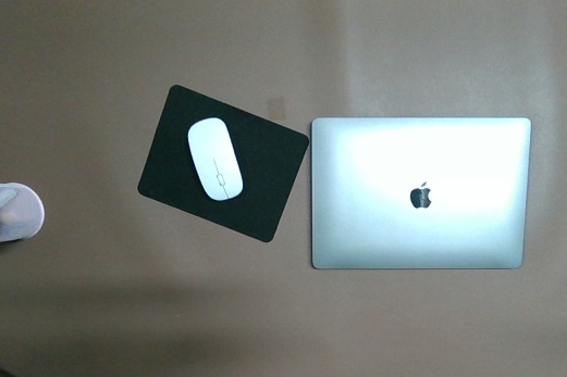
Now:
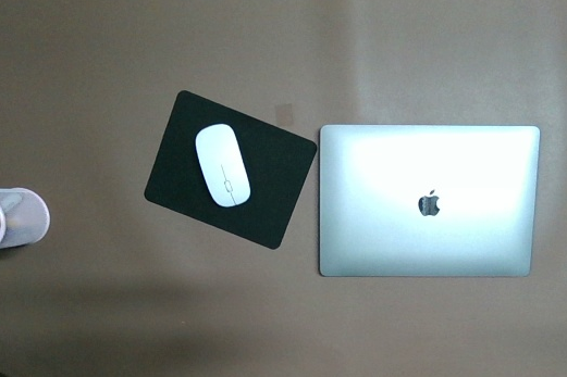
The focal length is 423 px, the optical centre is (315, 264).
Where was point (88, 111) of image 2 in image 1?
[82, 106]
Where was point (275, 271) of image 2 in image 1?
[269, 264]
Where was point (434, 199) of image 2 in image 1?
[426, 191]
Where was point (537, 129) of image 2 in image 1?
[528, 121]
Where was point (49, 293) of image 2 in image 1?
[45, 288]
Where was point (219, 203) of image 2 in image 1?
[212, 197]
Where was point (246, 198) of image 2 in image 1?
[239, 191]
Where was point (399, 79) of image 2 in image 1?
[390, 72]
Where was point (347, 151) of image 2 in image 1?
[339, 144]
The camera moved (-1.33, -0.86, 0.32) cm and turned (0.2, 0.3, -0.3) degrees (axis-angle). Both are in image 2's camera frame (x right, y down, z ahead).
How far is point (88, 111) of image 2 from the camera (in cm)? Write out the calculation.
Same point in image 1: (82, 106)
Lens distortion: small
Corrected for the turn = (82, 106) rotated by (-0.2, -0.3, 0.3) degrees = (80, 106)
Shift in x = 80 - 88 = -8 px, too small to triangulate
Depth ~ 58.4 cm
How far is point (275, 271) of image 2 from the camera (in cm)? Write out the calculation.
Same point in image 1: (269, 264)
Lens distortion: small
Corrected for the turn = (269, 264) rotated by (-0.2, -0.3, 0.3) degrees = (267, 265)
Shift in x = 267 - 275 = -8 px, too small to triangulate
Depth ~ 61.4 cm
